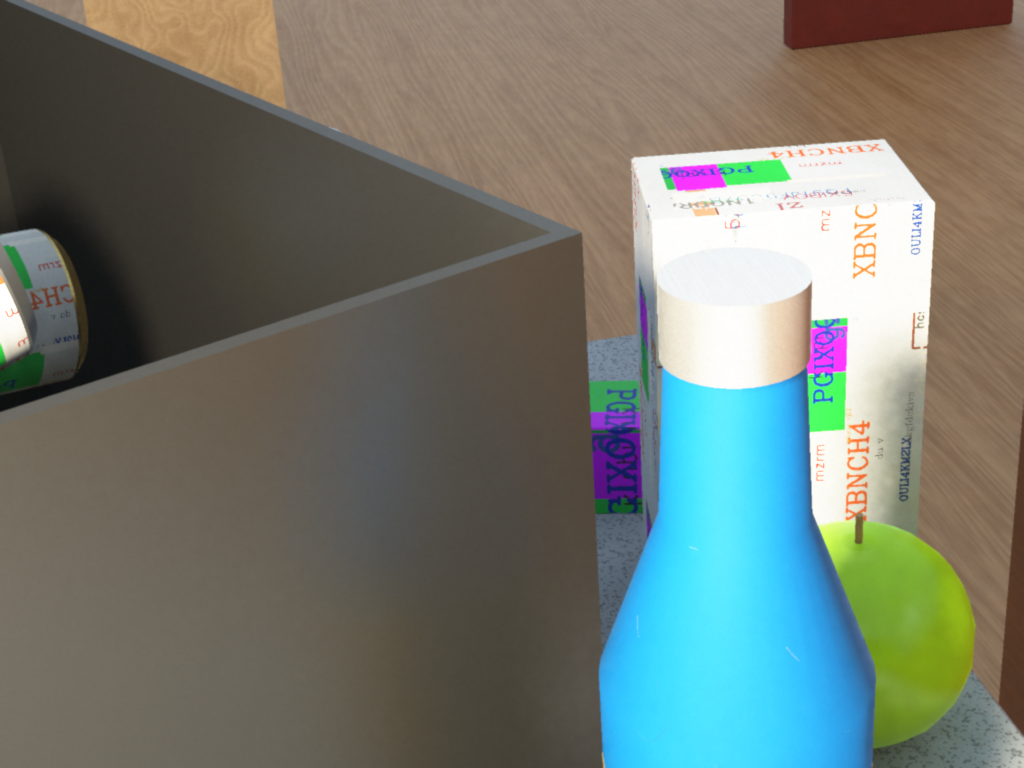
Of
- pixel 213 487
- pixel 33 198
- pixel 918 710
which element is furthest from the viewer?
pixel 33 198

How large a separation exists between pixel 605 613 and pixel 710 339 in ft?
1.078

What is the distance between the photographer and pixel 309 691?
373 mm

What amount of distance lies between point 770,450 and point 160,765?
14.7cm

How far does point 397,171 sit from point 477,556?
10.5 centimetres

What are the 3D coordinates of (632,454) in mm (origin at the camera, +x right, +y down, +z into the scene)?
(49, 29, 677)

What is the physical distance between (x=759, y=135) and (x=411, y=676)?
2845mm

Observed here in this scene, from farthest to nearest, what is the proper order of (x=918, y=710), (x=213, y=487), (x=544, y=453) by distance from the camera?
(x=918, y=710) > (x=544, y=453) > (x=213, y=487)

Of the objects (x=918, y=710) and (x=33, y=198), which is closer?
(x=918, y=710)

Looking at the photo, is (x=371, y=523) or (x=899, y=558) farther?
(x=899, y=558)

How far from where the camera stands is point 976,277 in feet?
8.117

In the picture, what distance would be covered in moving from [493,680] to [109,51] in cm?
27.7

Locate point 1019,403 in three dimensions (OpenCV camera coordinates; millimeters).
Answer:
(647, 25, 2108)

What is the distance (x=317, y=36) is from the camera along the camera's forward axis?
4037 millimetres

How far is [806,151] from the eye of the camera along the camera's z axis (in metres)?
0.578

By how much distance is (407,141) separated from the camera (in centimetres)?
324.3

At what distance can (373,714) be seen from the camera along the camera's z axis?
15.24 inches

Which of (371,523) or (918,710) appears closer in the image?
(371,523)

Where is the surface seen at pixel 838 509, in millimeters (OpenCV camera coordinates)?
(114, 44, 576)

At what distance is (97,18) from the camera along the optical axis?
199.2 centimetres

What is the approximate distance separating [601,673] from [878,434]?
9.16 inches

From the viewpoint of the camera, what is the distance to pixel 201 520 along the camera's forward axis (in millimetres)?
341

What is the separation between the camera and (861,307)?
0.542 meters
